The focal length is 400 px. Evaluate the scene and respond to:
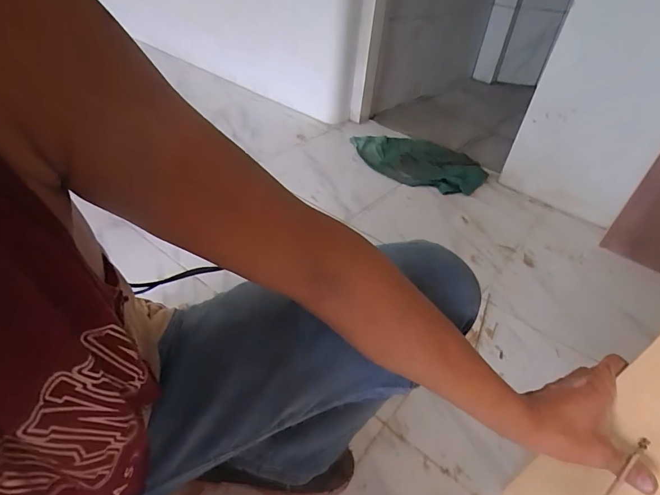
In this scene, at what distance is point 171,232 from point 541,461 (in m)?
0.546

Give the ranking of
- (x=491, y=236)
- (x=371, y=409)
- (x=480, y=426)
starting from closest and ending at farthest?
1. (x=371, y=409)
2. (x=480, y=426)
3. (x=491, y=236)

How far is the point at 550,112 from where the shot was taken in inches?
50.98

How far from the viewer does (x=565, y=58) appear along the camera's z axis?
1339 millimetres

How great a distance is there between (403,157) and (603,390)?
1195 mm

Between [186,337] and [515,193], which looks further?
[515,193]

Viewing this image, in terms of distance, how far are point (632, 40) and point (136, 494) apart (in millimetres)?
1783

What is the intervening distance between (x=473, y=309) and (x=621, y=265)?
88.5 cm

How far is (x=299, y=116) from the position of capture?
1.710 m

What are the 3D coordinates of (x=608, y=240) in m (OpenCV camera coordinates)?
(0.798, -0.019, 1.091)

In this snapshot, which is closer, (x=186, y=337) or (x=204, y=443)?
(x=204, y=443)

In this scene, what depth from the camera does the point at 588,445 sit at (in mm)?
348

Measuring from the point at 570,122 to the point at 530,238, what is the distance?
0.480m

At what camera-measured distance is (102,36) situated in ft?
0.612

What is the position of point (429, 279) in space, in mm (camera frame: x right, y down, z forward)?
(106, 34, 411)

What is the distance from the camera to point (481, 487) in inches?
23.41

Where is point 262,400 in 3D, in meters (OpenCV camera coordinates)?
(-0.065, 0.151, 0.389)

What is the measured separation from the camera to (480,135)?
69.83 inches

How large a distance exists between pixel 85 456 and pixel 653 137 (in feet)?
5.522

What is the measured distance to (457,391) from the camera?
1.126 ft

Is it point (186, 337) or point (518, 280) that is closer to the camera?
point (186, 337)

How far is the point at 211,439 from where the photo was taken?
39.3 cm

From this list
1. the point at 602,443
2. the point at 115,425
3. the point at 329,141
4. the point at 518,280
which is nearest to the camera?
the point at 115,425
